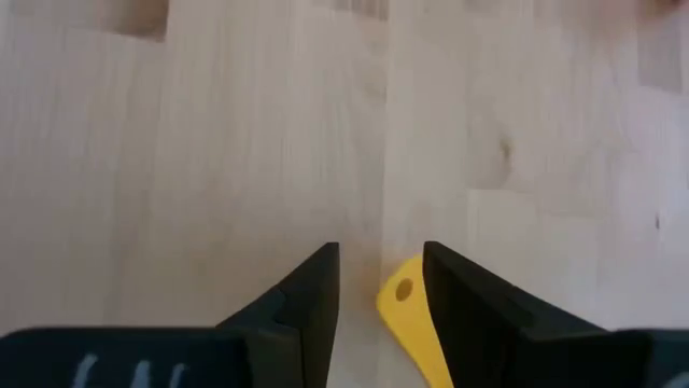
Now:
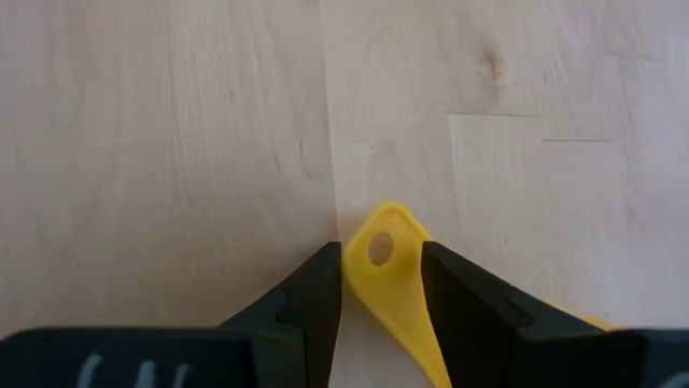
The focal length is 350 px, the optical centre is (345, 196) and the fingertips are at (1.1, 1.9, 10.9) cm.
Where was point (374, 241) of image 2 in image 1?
[401, 283]
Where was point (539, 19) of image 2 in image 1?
[548, 117]
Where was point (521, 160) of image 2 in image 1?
[520, 225]
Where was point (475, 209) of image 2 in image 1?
[481, 260]
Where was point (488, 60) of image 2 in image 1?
[503, 149]
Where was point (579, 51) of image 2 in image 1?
[576, 143]
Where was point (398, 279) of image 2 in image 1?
[419, 309]
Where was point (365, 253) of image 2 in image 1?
[394, 292]
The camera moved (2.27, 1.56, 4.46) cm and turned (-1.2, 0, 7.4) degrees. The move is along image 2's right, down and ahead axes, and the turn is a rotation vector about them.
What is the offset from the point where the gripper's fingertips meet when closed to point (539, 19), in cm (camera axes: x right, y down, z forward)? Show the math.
Match in image 1: (548, 117)
Lens distortion: small
With the camera's turn undone = (548, 117) rotated by (1.2, 0, -7.4) degrees = (537, 84)
Parallax in y = 84 − 19 = 65 px
Pixels from centre = 84 − 196 = -112 px
Depth = (focal length × move down − pixels from centre × move ahead) / parallax = (350 × 1.56 − (-112) × 4.46) / 65 = (546 − (-499.52)) / 65 = 1045.52 / 65 = 16.1 cm
Right of the camera ≈ 9.0 cm
Down from the camera ≈ -8.2 cm
Offset = (right, down, depth) − fingertips = (9.0, -8.2, 16.1) − (1.1, 1.9, 10.9) = (7.9, -10.1, 5.2) cm
Between the fingers? no
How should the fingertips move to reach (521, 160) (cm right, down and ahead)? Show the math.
Match in image 1: (520, 225)
Lens distortion: small
With the camera's turn undone = (520, 225) rotated by (1.2, 0, -7.4) degrees = (522, 195)
Parallax in y = 195 − 160 = 35 px
Pixels from centre = 195 − 196 = -1 px
Depth = (focal length × move down − pixels from centre × move ahead) / parallax = (350 × 1.56 − (-1) × 4.46) / 35 = (546 − (-4.46)) / 35 = 550.46 / 35 = 15.7 cm
Right of the camera = (x − centre x) × depth / focal length = (521 − 345) × 15.7 / 350 = 7.9 cm
Down from the camera = (y − centre y) × depth / focal length = (160 − 196) × 15.7 / 350 = -1.6 cm
Offset = (right, down, depth) − fingertips = (7.9, -1.6, 15.7) − (1.1, 1.9, 10.9) = (6.8, -3.5, 4.8) cm
Between the fingers? no
